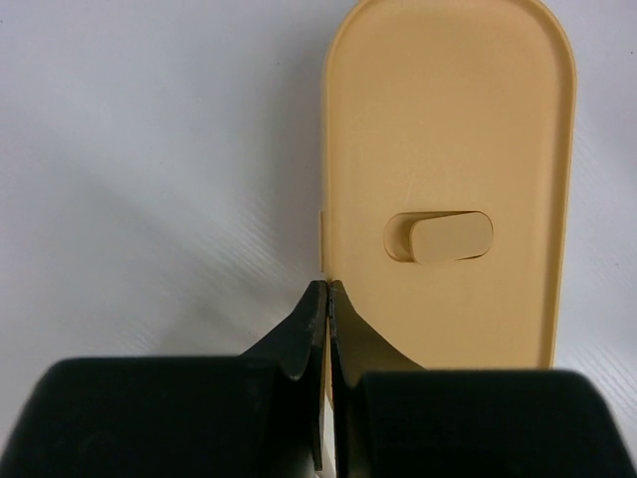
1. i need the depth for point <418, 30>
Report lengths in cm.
13.3
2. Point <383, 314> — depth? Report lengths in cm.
15.7
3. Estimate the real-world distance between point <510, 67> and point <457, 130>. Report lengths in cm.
3.0
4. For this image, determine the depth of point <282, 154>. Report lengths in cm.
19.0
